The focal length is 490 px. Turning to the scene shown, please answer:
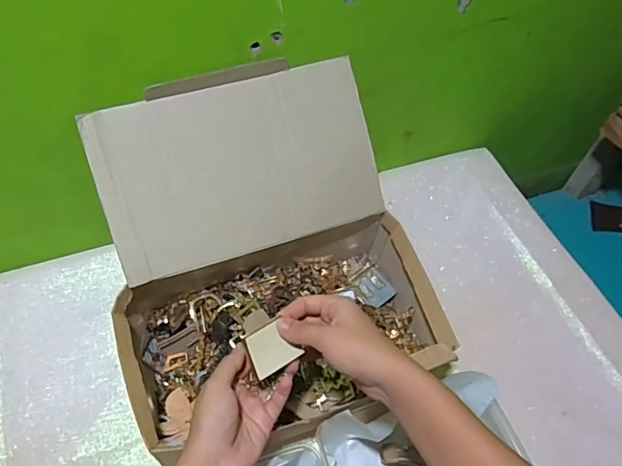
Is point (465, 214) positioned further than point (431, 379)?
Yes

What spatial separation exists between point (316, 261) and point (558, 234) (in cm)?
52.4

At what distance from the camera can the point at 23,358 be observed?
1.916 ft

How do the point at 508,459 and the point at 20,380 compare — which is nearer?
the point at 508,459

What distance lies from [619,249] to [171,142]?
0.809m

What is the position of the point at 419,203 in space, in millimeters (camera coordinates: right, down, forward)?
(164, -44, 756)

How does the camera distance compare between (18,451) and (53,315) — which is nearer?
(18,451)

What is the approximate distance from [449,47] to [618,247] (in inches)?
21.15

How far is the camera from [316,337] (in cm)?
40.0

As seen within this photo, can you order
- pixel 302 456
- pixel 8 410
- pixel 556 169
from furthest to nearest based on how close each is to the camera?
pixel 556 169 > pixel 8 410 > pixel 302 456

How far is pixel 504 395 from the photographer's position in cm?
60.2

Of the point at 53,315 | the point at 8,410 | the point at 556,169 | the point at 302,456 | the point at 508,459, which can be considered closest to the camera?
the point at 508,459

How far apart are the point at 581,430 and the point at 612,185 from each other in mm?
597

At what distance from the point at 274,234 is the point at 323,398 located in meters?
0.190

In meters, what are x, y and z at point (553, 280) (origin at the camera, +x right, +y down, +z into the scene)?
(0.330, 0.066, 0.683)

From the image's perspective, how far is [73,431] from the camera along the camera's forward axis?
53.9 centimetres

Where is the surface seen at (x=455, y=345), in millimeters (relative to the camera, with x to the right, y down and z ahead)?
(150, 118, 514)

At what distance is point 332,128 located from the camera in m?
0.592

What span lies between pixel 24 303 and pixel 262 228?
33.8cm

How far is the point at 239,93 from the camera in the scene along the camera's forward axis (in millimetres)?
556

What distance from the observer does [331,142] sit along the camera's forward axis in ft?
1.951

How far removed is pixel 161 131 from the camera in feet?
1.777

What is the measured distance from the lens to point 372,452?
54.2cm
